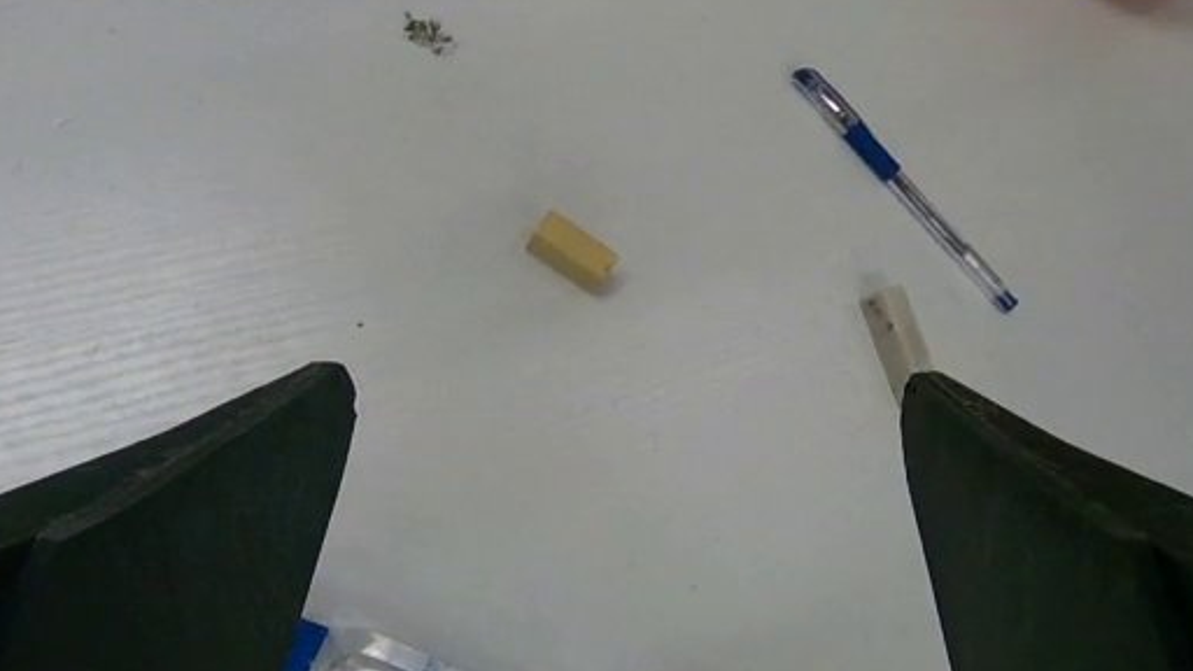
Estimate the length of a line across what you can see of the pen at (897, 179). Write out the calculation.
Actual size ≈ 14.9 cm
Endpoints: (799, 70), (1013, 307)
Size in pixels = √((1013 − 799)² + (307 − 70)²) = 319 px
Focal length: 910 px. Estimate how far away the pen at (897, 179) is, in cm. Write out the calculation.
Depth = focal length × actual size ÷ size in pixels = 910 × 14.9 ÷ 319 = 42.5 cm
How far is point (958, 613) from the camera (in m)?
0.121
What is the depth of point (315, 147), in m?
0.347
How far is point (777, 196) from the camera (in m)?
0.404
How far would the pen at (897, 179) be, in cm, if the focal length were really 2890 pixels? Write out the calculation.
Depth = focal length × actual size ÷ size in pixels = 2890 × 14.9 ÷ 319 = 135.0 cm
